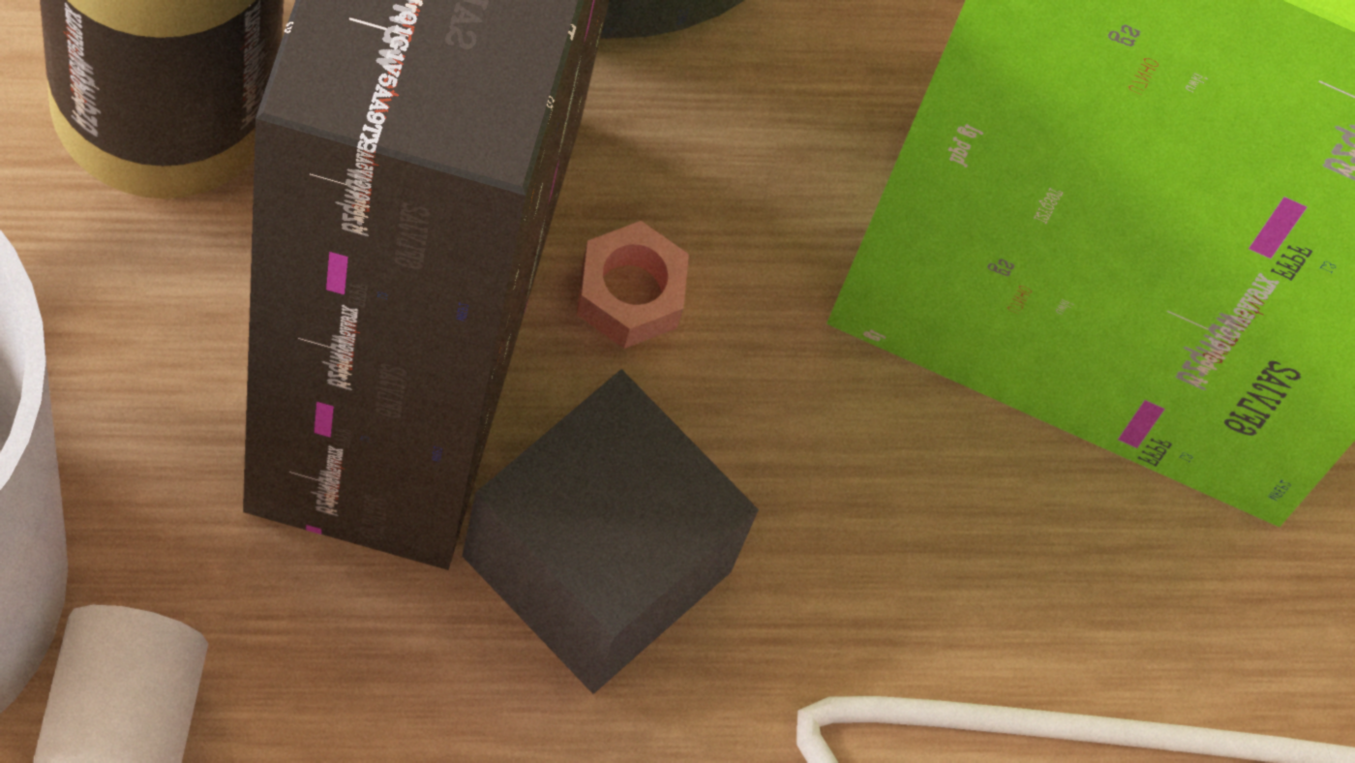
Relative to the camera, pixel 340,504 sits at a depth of twenty-five inches.
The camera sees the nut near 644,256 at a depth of twenty-seven inches.
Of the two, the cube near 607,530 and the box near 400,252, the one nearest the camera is the box.
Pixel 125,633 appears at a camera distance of twenty-four inches.
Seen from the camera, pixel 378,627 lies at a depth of twenty-six inches.
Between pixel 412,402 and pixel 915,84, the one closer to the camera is pixel 412,402.
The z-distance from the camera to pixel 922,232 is twenty-five inches.
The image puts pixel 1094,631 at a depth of twenty-six inches.
